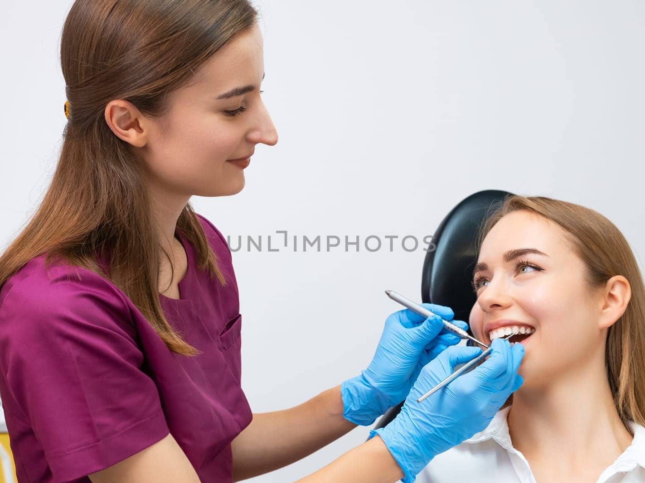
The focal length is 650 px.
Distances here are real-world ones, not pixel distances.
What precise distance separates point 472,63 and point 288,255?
905 mm

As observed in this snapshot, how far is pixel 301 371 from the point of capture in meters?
2.26

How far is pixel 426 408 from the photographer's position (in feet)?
3.53

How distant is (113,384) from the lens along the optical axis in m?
0.91

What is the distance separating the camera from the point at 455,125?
2220mm

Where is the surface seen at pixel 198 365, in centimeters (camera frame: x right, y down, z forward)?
(-22, 22, 113)

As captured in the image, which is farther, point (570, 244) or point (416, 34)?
point (416, 34)

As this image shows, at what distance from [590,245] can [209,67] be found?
2.60 feet

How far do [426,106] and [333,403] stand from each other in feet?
4.01

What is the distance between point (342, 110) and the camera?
7.32 feet

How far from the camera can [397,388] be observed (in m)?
1.34

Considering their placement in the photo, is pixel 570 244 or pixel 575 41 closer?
pixel 570 244

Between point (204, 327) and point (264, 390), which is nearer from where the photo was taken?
point (204, 327)

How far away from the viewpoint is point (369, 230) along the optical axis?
2233 mm

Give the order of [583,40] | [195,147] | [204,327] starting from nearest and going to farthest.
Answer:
[195,147] → [204,327] → [583,40]

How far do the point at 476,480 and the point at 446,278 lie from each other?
0.44m

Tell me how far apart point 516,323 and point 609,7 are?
1.48m

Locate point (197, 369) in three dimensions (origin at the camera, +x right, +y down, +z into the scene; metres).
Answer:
(-0.21, 0.22, 1.12)

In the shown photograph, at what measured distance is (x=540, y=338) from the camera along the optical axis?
120 cm

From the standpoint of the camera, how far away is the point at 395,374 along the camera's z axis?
1.31m

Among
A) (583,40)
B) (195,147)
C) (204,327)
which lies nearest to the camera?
(195,147)

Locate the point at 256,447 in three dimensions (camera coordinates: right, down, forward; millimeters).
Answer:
(-134, 418, 1322)

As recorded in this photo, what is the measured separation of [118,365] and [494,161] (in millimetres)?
1636
